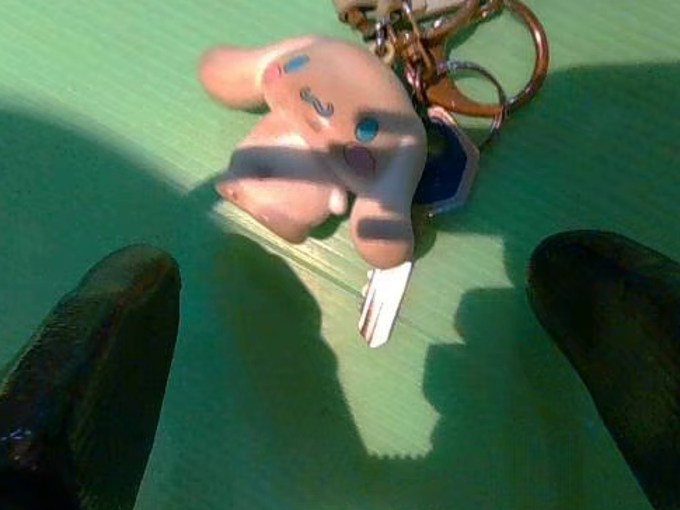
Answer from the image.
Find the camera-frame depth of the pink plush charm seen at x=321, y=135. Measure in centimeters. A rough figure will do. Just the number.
10
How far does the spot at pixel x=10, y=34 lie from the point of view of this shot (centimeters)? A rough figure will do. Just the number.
13
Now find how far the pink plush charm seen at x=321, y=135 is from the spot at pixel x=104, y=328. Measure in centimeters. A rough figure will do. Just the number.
5
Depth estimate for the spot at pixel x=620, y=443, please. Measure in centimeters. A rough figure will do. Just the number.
8
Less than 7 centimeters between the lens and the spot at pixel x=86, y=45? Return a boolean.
False
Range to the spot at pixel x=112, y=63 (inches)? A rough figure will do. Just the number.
5
